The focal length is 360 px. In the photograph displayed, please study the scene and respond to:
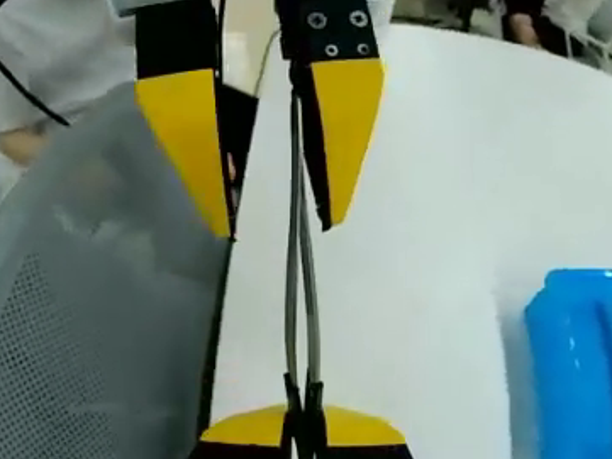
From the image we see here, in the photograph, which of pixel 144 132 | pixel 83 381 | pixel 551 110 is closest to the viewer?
pixel 83 381

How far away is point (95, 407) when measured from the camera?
0.623 feet

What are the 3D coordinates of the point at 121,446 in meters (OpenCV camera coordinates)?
(-0.128, 0.151, 0.193)

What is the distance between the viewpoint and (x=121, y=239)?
0.250 metres

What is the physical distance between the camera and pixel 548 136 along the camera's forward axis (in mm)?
408

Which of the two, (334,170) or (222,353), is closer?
(334,170)

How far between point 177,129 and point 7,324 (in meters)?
0.178

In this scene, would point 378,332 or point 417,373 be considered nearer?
point 417,373

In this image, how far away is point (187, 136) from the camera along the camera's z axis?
8.6cm

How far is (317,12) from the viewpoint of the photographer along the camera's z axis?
8.5cm

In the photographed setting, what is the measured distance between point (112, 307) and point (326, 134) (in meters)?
0.217

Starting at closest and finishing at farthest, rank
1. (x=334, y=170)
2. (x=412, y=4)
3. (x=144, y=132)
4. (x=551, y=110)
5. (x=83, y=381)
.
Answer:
(x=334, y=170)
(x=83, y=381)
(x=144, y=132)
(x=551, y=110)
(x=412, y=4)

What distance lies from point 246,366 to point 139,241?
12.8 centimetres

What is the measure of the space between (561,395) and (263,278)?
25.1cm

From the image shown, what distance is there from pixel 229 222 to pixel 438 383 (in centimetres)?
21.3

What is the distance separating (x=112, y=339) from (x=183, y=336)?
0.061 m

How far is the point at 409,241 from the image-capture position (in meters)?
0.308

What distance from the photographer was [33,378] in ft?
0.513

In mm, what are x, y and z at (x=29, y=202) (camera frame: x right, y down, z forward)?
(-181, -19, 185)

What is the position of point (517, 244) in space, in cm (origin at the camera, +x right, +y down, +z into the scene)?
(20.4, 1.4, 30.4)

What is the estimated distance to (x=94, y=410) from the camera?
18.7 centimetres

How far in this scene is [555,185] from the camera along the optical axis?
0.352 m
